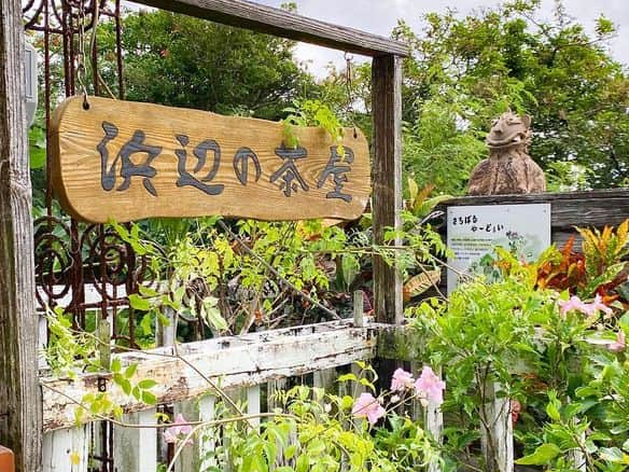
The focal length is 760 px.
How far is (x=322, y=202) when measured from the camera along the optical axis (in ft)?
5.28

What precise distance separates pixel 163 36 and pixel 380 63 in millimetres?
7915

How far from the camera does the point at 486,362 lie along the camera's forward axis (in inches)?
60.3

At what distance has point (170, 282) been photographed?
1.58m

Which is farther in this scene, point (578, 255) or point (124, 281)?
point (578, 255)

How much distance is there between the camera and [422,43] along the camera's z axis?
10.3 m

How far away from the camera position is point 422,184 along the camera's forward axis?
645cm

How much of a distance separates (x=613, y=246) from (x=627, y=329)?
1.54m

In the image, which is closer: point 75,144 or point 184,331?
point 75,144

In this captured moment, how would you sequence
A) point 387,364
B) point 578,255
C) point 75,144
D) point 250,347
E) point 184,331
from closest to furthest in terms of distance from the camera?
point 75,144 → point 250,347 → point 387,364 → point 578,255 → point 184,331

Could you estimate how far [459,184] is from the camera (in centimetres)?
667

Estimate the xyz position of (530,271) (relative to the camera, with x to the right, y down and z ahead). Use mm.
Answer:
(628, 102, 2185)

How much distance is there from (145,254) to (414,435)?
2.30 ft

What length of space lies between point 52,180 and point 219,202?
321mm

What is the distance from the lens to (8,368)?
3.64 ft

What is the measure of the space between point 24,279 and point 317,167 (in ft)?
2.24

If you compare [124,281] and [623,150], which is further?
[623,150]

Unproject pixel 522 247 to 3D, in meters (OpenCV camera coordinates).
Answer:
(1.15, 0.06, 4.15)

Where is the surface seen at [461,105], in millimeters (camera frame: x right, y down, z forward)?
(1296, -1148, 6682)

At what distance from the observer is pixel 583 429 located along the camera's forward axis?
1.21 meters

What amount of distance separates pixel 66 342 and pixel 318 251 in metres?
0.79

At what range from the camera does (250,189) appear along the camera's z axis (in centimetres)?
143

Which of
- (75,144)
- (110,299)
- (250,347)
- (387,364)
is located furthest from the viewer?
(110,299)
